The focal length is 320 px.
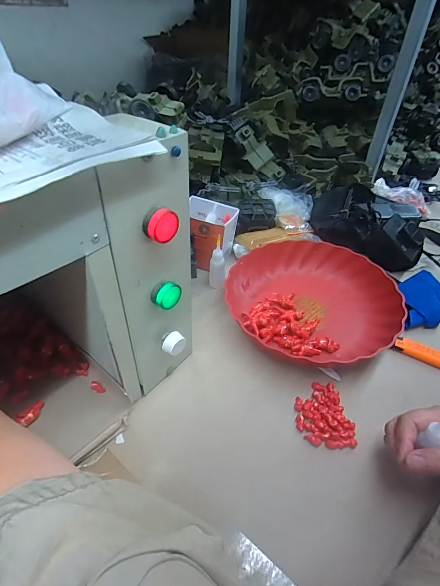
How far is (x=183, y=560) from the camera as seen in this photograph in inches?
6.63

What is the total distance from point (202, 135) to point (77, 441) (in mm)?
614

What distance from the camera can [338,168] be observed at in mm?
780

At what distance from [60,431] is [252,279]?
0.346 metres

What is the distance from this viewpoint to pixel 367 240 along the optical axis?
0.609 meters

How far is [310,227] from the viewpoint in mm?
625

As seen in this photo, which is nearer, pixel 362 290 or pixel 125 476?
pixel 125 476

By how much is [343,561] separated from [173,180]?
348 millimetres

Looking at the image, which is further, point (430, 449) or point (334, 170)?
point (334, 170)

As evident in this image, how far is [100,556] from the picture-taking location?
0.159 meters

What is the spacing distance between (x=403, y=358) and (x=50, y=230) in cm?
45.4

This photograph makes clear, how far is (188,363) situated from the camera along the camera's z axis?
42.8cm

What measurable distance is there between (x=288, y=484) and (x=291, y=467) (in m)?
0.017

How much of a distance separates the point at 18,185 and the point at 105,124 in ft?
0.370

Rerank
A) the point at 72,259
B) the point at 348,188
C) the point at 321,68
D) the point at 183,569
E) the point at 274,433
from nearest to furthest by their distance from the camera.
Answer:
the point at 183,569 < the point at 72,259 < the point at 274,433 < the point at 348,188 < the point at 321,68

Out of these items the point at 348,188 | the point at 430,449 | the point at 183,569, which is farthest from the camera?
the point at 348,188

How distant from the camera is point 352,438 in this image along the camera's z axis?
360 millimetres

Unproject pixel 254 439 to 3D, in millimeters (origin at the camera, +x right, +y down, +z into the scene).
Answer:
(38, 164, 362)

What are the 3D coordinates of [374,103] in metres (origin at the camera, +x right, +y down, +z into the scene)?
(0.432, -0.531, 0.906)

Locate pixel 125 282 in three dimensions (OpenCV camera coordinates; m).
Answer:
(-0.080, -0.009, 0.275)

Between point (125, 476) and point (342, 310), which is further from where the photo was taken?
point (342, 310)

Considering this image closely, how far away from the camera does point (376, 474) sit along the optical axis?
33.3cm

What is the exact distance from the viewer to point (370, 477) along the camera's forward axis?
0.331 m
